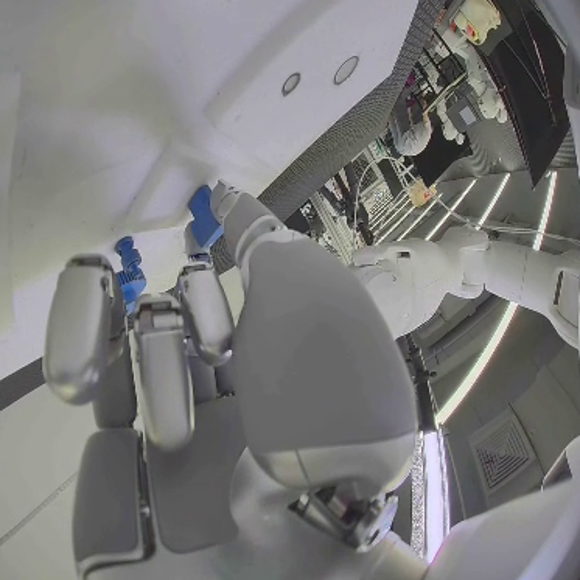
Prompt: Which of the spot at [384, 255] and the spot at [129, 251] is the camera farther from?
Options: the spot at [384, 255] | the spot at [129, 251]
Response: the spot at [384, 255]

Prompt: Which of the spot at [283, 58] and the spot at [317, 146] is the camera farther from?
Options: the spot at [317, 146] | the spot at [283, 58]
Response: the spot at [317, 146]

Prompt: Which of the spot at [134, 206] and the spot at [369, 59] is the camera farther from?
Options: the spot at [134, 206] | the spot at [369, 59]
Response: the spot at [369, 59]

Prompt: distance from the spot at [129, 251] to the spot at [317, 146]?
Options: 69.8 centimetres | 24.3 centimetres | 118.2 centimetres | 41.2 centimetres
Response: 24.3 centimetres

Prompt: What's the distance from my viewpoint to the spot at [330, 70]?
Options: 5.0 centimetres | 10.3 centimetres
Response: 10.3 centimetres

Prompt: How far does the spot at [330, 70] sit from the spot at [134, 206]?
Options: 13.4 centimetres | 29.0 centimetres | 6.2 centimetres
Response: 13.4 centimetres

